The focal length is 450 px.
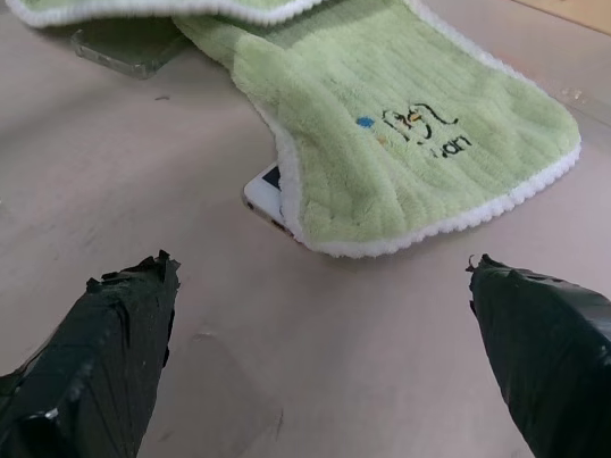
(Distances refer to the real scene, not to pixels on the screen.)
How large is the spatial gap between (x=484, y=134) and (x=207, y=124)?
0.143 metres

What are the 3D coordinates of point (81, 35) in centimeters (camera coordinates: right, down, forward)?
(-13.8, -11.9, 26.8)

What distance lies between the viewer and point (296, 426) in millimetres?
139

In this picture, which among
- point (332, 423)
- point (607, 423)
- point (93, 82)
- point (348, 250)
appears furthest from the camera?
point (93, 82)

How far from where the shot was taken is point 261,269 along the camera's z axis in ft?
0.579

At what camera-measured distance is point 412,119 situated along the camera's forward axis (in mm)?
239

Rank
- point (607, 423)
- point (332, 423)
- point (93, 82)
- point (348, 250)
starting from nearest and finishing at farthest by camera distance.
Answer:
point (607, 423), point (332, 423), point (348, 250), point (93, 82)

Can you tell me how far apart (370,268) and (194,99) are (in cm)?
13.8

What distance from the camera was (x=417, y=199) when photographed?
0.195 meters

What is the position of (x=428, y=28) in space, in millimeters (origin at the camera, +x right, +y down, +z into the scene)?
(80, -130, 298)

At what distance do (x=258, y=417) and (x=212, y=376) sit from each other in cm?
2.0

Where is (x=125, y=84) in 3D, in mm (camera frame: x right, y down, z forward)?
(-101, -81, 247)

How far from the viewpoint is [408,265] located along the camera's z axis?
0.604ft

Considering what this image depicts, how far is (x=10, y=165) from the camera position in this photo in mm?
200

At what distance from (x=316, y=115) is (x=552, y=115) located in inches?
5.12

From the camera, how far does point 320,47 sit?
10.70 inches

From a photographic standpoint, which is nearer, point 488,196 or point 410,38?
point 488,196

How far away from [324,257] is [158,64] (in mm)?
166

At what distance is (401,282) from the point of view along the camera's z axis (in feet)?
0.586

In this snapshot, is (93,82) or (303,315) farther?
(93,82)

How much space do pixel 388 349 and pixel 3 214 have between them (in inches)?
6.57

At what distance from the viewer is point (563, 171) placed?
0.221 meters

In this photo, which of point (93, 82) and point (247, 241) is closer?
point (247, 241)
